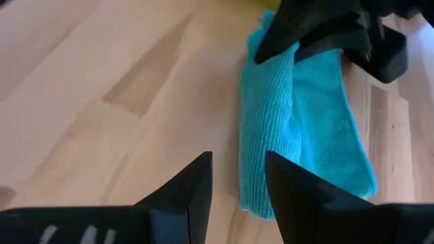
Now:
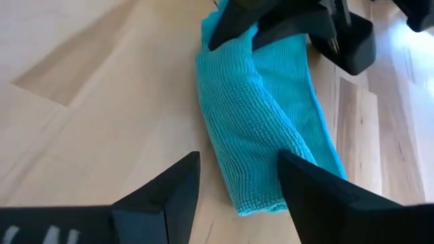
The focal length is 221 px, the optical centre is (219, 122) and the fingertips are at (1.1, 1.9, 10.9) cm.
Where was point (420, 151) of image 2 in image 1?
out of view
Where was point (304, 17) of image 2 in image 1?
[341, 35]
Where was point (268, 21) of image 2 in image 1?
[310, 38]
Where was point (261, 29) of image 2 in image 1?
[303, 44]
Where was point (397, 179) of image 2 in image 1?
[428, 184]
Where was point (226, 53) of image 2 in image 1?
[269, 68]
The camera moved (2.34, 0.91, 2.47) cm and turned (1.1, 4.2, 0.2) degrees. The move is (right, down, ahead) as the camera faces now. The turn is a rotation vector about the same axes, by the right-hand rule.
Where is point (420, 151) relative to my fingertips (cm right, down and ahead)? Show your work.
Match in image 1: out of view, so can't triangulate
Estimated depth ≈ 20.6 cm
Right of the camera ≈ 19.0 cm
Down from the camera ≈ 2.7 cm
From the fingertips = (right, down, depth) - fingertips = (19.0, 2.7, 20.6) - (1.1, 1.9, 10.9) = (17.9, 0.8, 9.7) cm
Between the fingers? no
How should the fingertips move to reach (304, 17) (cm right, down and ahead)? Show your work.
Match in image 1: (341, 35)
Lens distortion: small
Corrected for the turn = (341, 35) rotated by (-1.1, -4.2, -0.2) degrees = (320, 43)
Shift in y = 43 - 17 = 26 px
Pixels from centre = 43 - 122 = -79 px
Depth = (focal length × move down - pixels from centre × move ahead) / shift = (221 × 0.91 - (-79) × 2.47) / 26 = (201.11 - (-195.13)) / 26 = 396.24 / 26 = 15.2 cm
Right of the camera = (x - centre x) × depth / focal length = (304 - 219) × 15.2 / 221 = 5.8 cm
Down from the camera = (y - centre y) × depth / focal length = (17 - 122) × 15.2 / 221 = -7.2 cm
From the fingertips = (right, down, depth) - fingertips = (5.8, -7.2, 15.2) - (1.1, 1.9, 10.9) = (4.7, -9.1, 4.3) cm
Between the fingers? no
